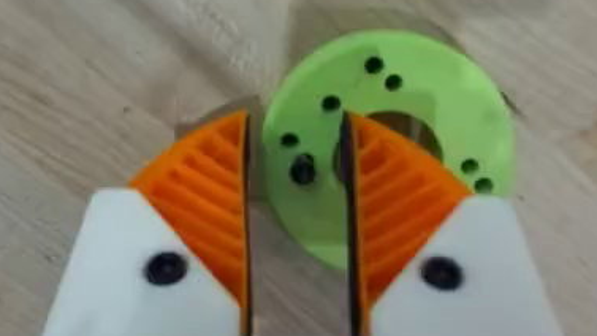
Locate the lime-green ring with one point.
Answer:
(417, 103)

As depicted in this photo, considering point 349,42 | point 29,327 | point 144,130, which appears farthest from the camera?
point 29,327

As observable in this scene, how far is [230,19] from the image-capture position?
20.6 centimetres

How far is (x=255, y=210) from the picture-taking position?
0.743 ft

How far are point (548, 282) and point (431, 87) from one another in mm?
98

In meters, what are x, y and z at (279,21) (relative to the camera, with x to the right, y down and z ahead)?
(-0.007, -0.053, 0.206)

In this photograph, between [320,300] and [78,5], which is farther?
[320,300]

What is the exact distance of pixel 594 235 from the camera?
230mm

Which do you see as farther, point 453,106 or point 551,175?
point 551,175

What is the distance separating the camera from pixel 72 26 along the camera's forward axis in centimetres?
20.6

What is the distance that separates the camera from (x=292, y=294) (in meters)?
0.24

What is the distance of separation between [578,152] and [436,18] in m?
0.08

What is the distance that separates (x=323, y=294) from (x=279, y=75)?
90 millimetres

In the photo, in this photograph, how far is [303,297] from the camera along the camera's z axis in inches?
9.30

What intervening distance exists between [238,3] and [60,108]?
0.253ft

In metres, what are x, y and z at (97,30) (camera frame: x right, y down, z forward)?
(-0.073, -0.050, 0.207)

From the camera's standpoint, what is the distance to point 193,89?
8.38 inches

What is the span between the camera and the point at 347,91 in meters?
0.20
